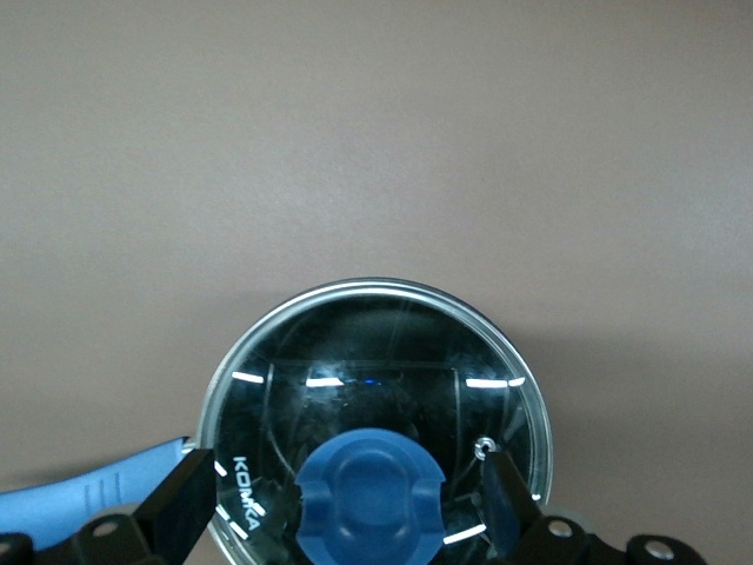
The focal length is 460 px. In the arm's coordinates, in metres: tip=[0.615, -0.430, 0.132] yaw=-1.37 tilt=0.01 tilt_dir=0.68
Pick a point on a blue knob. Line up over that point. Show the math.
Blue knob: at (370, 483)
Where the gripper would land: (353, 450)
Offset right in the picture: about 0.006 m
Offset up in the picture: about -0.014 m
Picture right, in the arm's axes = (cos(yaw), sin(yaw)) = (cos(-1.37), sin(-1.37)) = (0.199, -0.980)
Picture up, in the arm's axes = (-sin(yaw), cos(yaw)) = (0.980, 0.199)
Move = offset right * picture right + offset up * picture up = 0.006 * (0.199, -0.980) + (-0.014) * (0.980, 0.199) = (-0.013, -0.009) m
New position = tip + move = (0.615, -0.430) + (-0.013, -0.009) = (0.602, -0.439) m
Length of the move = sqrt((-0.013)^2 + (-0.009)^2) = 0.016 m
Lined up before moving (within 0.02 m)? 0.016 < 0.02, so yes
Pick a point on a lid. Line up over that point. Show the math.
Lid: at (382, 353)
Where the gripper would land: (353, 450)
Offset right in the picture: about 0.012 m
Offset up in the picture: about 0.025 m
Picture right, in the arm's axes = (cos(yaw), sin(yaw)) = (cos(-1.37), sin(-1.37)) = (0.199, -0.980)
Picture up, in the arm's axes = (-sin(yaw), cos(yaw)) = (0.980, 0.199)
Move = offset right * picture right + offset up * picture up = 0.012 * (0.199, -0.980) + 0.025 * (0.980, 0.199) = (0.027, -0.007) m
New position = tip + move = (0.615, -0.430) + (0.027, -0.007) = (0.642, -0.437) m
Length of the move = sqrt(0.027^2 + (-0.007)^2) = 0.028 m
Lined up before moving (within 0.02 m)? 0.028 >= 0.02, so no
